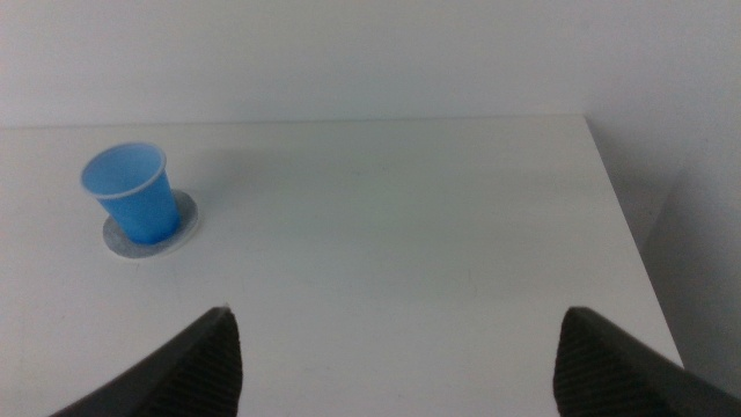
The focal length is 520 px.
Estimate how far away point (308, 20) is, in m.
0.535
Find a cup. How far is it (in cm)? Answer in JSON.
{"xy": [122, 177], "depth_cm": 47.4}
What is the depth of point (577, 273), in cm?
44.8
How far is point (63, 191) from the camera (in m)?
0.572
